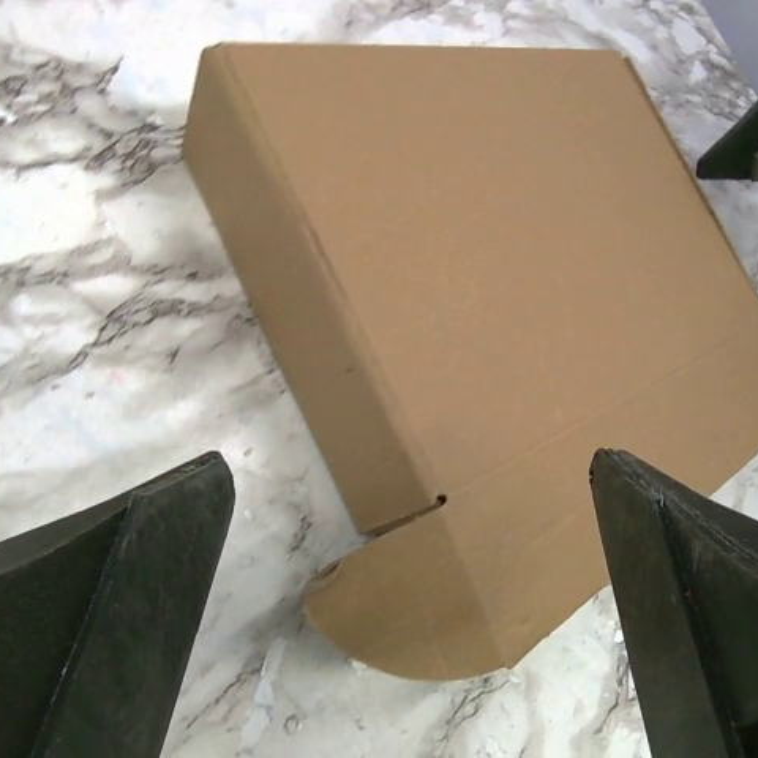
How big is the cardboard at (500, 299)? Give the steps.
True span ~ 24.2 cm
Opposite edges: (433, 50), (582, 601)
Span in the image = sqrt((582 - 433)**2 + (601 - 50)**2) = 571 px
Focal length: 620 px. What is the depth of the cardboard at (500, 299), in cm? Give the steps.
Distance from the camera = focal length * true span / span in the image = 620 * 24.2 / 571 = 26.3 cm
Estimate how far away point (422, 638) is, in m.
0.196
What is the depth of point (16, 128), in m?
0.234
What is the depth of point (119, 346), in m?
0.228
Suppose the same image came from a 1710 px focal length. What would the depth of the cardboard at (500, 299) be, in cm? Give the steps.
Distance from the camera = focal length * true span / span in the image = 1710 * 24.2 / 571 = 72.5 cm
